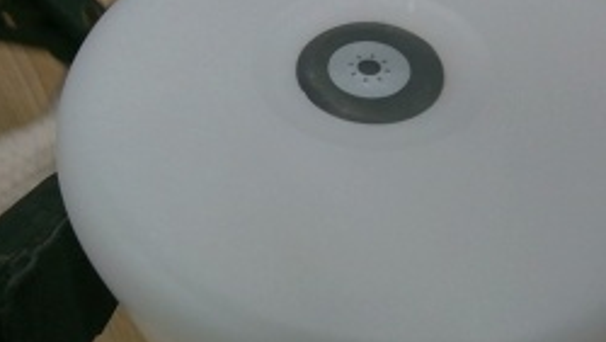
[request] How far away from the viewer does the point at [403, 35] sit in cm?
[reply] 6.5cm
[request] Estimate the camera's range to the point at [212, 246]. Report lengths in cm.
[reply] 5.0cm
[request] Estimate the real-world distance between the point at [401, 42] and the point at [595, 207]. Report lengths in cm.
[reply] 2.9cm
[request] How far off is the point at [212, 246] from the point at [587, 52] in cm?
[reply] 5.0cm
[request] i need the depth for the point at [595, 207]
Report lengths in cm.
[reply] 5.1cm
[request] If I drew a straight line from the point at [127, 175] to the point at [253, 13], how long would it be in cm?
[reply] 2.8cm
